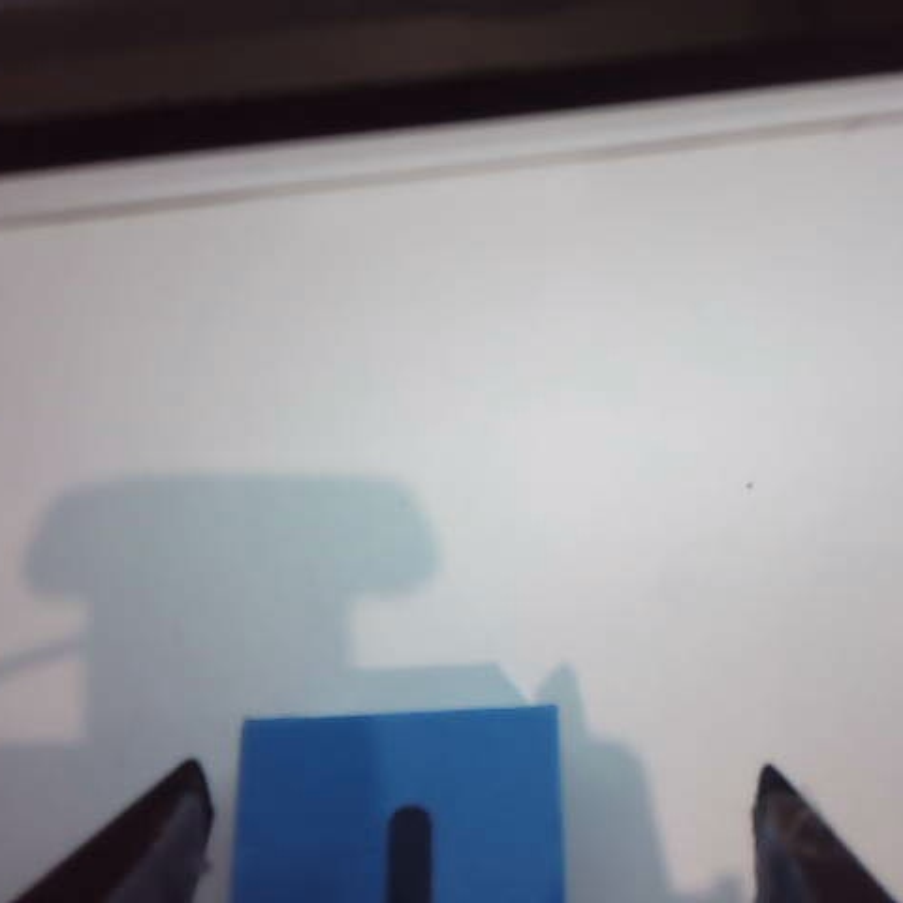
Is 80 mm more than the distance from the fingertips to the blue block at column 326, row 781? yep
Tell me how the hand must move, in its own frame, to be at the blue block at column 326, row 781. 27 mm to the left, then 27 mm down, then 24 mm forward
